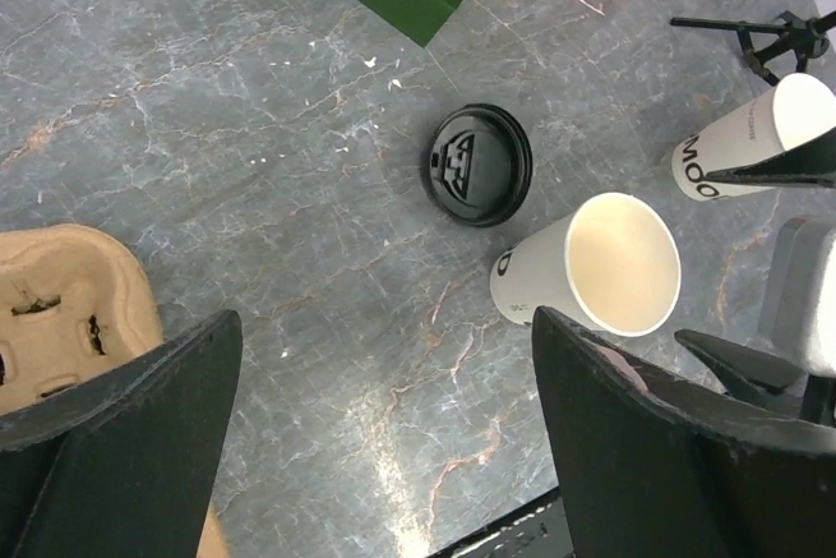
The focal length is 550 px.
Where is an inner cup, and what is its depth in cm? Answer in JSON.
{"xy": [620, 257], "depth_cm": 38.0}
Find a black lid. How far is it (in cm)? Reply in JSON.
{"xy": [479, 156], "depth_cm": 42.8}
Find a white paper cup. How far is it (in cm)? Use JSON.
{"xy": [786, 118], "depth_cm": 41.8}
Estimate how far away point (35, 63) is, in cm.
33.9
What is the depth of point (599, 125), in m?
0.50
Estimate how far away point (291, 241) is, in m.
0.38
